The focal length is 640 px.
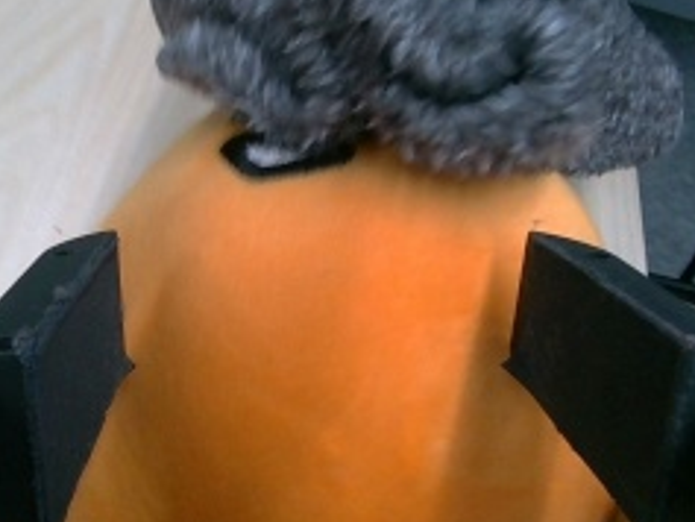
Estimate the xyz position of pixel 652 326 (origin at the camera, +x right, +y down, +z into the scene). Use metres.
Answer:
(0.034, 0.007, 0.077)

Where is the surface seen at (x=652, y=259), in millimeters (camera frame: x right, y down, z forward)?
(477, -4, 1077)

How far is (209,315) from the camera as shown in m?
0.118

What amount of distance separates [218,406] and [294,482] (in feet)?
0.057

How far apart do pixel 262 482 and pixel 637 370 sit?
0.055 meters

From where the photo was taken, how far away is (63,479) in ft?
0.236

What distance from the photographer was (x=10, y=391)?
6.3cm

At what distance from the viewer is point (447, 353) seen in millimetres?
103

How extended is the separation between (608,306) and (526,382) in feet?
0.077

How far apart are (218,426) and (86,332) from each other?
0.031m

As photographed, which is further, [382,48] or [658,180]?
[658,180]

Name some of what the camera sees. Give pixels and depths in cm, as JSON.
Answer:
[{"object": "ball", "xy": [332, 365], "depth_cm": 10.7}, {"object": "cloth", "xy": [406, 42], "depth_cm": 10.9}]

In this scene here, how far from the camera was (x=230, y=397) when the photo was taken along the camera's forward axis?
10.6 centimetres

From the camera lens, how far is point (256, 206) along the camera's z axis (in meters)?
0.129

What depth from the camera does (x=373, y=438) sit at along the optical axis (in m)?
0.101

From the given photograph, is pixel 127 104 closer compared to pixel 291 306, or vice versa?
pixel 291 306

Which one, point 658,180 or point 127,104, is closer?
point 127,104

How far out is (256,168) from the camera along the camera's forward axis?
0.438 ft
